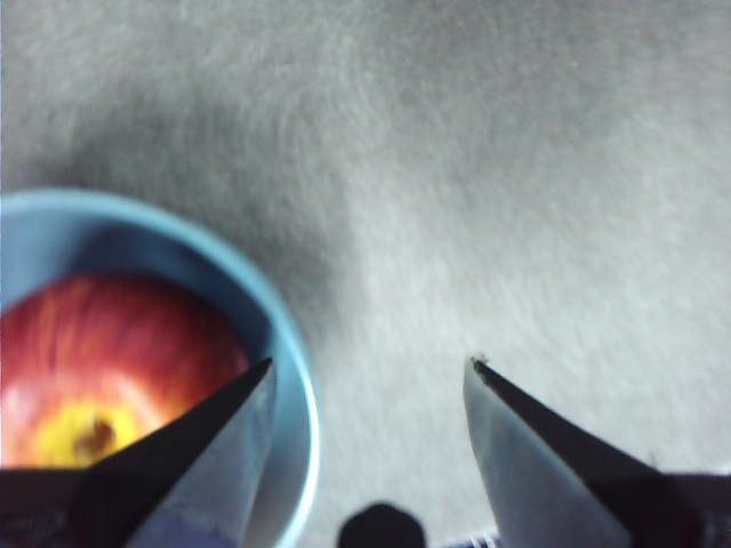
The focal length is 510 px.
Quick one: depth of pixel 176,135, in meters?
roughly 0.177m
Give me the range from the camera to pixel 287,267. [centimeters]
roughly 18.5cm
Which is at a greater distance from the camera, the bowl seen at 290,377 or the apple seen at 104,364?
the bowl
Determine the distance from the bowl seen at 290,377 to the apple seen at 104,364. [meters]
roughly 0.052m
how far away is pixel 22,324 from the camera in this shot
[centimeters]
roughly 12.7cm
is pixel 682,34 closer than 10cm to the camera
nope
